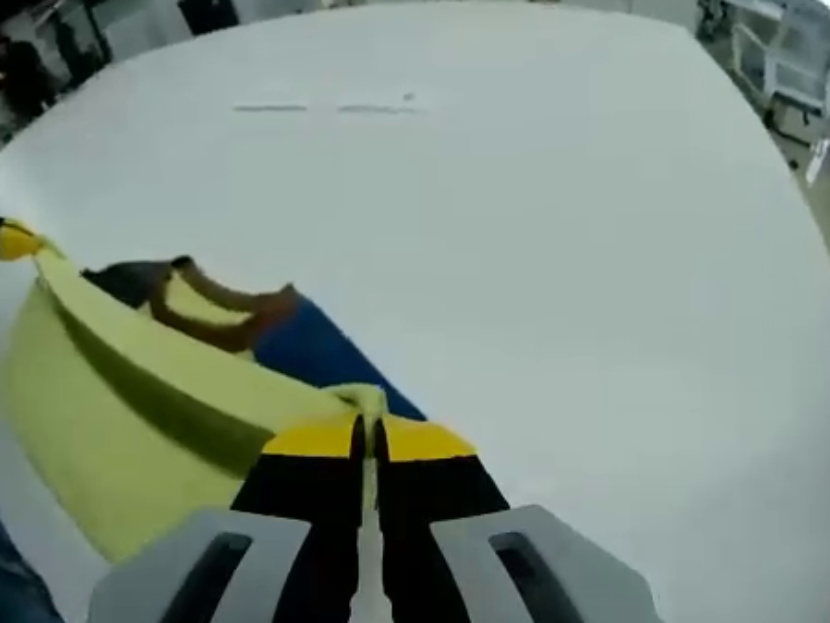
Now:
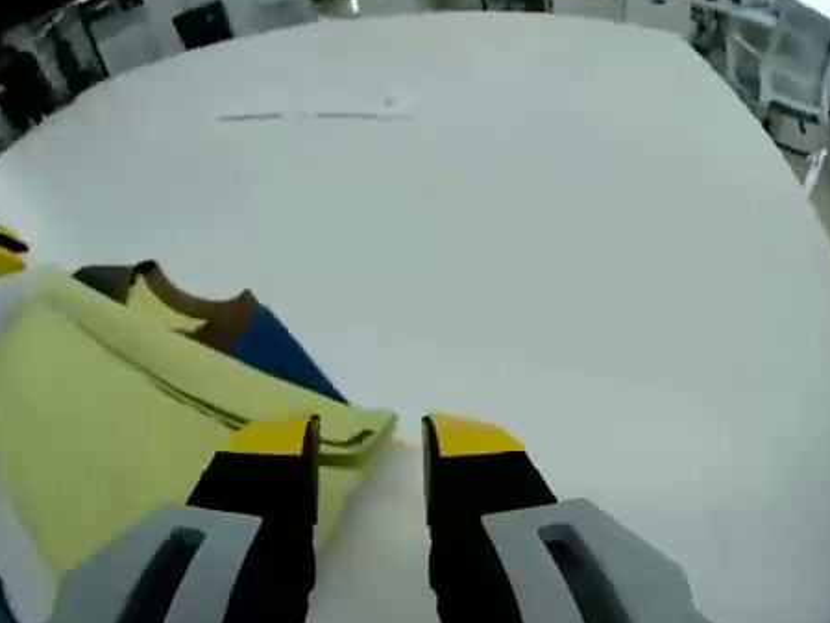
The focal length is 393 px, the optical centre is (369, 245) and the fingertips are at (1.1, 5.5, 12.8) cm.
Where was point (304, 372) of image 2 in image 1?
[353, 365]
